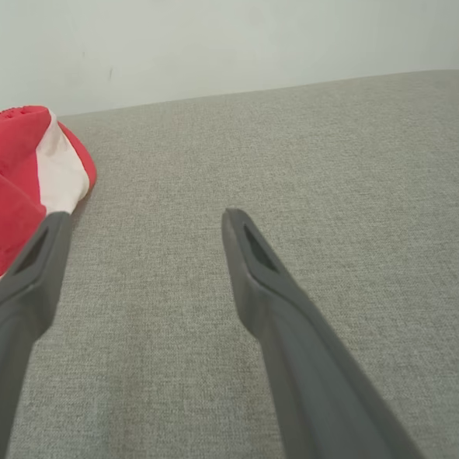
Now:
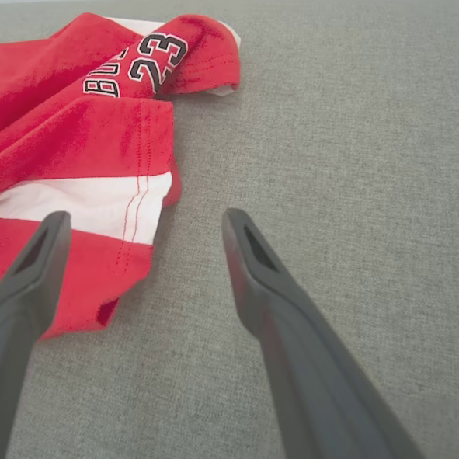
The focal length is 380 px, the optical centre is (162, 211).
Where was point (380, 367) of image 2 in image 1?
[186, 319]
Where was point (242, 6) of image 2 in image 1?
[86, 114]
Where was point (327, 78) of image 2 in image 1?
[144, 145]
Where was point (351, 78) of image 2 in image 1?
[161, 142]
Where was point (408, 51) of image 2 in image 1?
[201, 122]
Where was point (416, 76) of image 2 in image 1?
[206, 134]
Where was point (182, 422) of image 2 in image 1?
[17, 415]
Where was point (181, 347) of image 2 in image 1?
hidden
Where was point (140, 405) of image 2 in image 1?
out of view
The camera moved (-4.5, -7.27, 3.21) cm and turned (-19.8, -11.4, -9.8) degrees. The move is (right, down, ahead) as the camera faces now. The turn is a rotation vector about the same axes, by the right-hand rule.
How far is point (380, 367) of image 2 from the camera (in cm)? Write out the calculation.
In image 1: (186, 319)
Lens distortion: small
Without the rotation = (186, 319) rotated by (19.8, 11.4, 9.8) degrees = (254, 195)
Shift in y = 195 - 367 = -172 px
Pixels from centre = 195 - 211 = -16 px
Depth = (focal length * move down - pixels from centre * move ahead) / shift = (380 * (-7.27) - (-16) * 3.21) / (-172) = (-2762.6 - (-51.36)) / (-172) = -2711.24 / (-172) = 15.8 cm
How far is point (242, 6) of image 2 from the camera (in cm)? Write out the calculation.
In image 1: (86, 114)
Lens distortion: small
Without the rotation = (86, 114) rotated by (19.8, 11.4, 9.8) degrees = (189, -50)
Shift in y = -50 - 6 = -56 px
Pixels from centre = -50 - 211 = -261 px
Depth = (focal length * move down - pixels from centre * move ahead) / shift = (380 * (-7.27) - (-261) * 3.21) / (-56) = (-2762.6 - (-837.81)) / (-56) = -1924.79 / (-56) = 34.4 cm
